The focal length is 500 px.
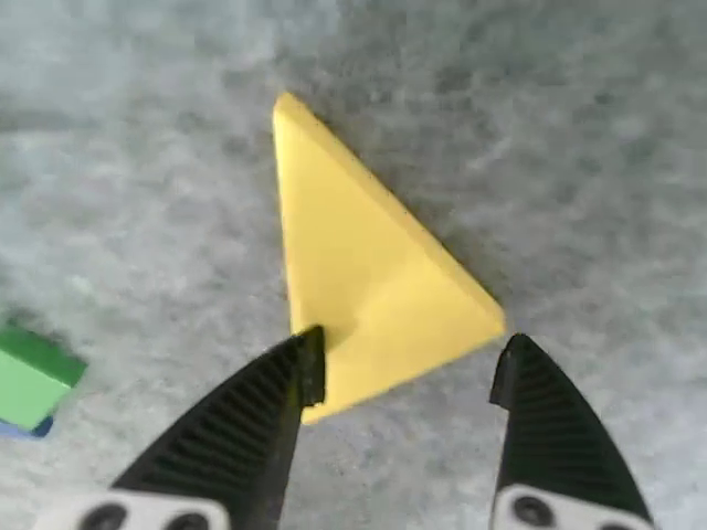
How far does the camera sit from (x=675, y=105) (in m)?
0.09

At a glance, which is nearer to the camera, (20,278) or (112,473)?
(20,278)

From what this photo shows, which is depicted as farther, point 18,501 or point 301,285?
point 18,501

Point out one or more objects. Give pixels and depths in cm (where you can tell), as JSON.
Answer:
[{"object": "green square", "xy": [33, 377], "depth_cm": 14.1}, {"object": "yellow triangle", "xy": [365, 287]}]

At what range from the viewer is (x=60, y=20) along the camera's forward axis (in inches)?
3.47

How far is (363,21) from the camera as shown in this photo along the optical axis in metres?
0.09

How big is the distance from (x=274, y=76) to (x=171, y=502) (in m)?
0.07

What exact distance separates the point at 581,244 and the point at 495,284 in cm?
2.1

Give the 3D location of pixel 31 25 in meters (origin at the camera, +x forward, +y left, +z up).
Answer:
(0.089, 0.060, 0.043)

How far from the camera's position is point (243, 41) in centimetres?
8.9

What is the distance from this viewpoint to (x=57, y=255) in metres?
0.12

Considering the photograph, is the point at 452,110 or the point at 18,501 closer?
the point at 452,110

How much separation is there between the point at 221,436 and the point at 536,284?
0.08 m

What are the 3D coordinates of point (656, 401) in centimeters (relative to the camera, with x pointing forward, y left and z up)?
(14.1, -8.2, -3.8)

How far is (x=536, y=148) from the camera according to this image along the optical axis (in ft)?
0.32

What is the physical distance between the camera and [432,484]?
0.18 meters

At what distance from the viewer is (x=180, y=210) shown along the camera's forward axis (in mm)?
112

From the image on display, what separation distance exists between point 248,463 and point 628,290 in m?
0.09
